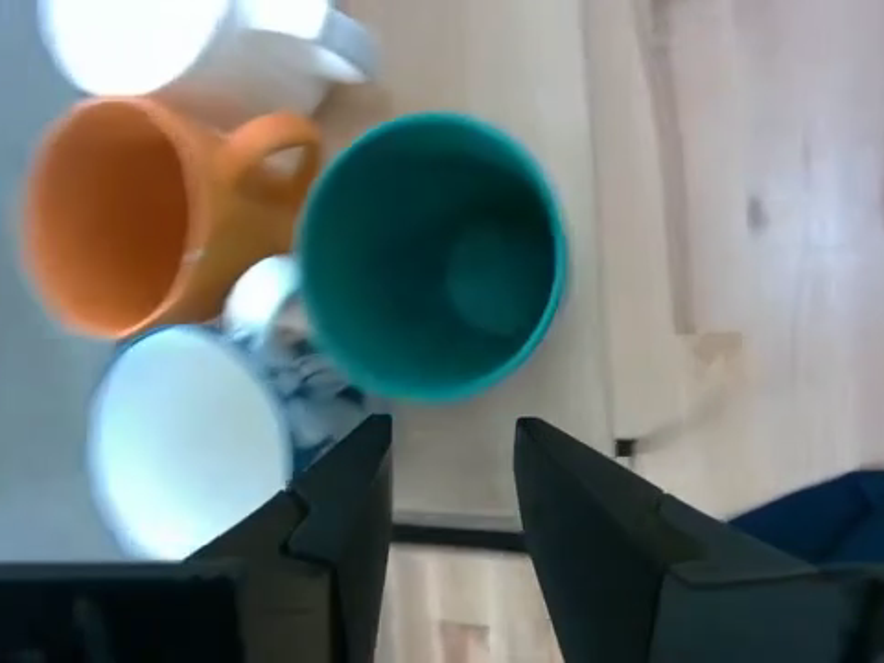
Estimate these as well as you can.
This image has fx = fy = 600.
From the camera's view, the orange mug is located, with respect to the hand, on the left.
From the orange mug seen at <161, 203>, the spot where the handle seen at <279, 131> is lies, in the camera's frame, 5.8 centimetres right, 1.6 centimetres up and 4.0 centimetres back.
